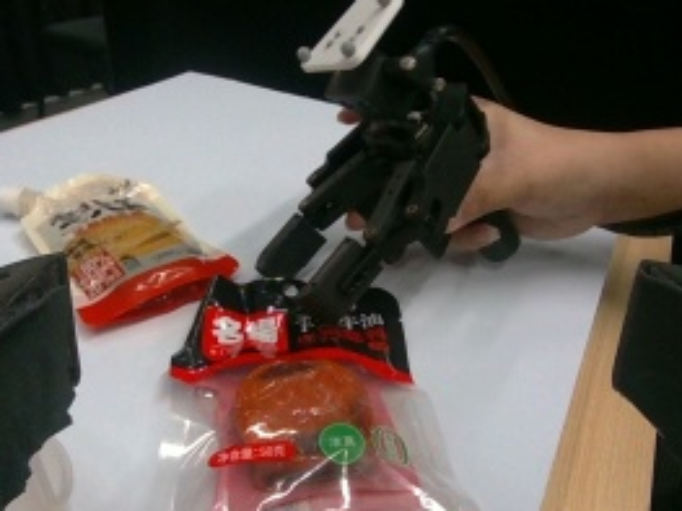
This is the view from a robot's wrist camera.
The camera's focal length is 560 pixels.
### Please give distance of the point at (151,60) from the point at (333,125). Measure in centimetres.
113.1

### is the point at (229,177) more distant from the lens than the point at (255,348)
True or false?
True.

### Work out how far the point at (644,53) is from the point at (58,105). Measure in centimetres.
222.8

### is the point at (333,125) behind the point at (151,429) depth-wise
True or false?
True.

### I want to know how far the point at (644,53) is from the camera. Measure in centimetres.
95.9

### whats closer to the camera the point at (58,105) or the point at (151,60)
point at (151,60)

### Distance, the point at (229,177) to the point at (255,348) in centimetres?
21.6

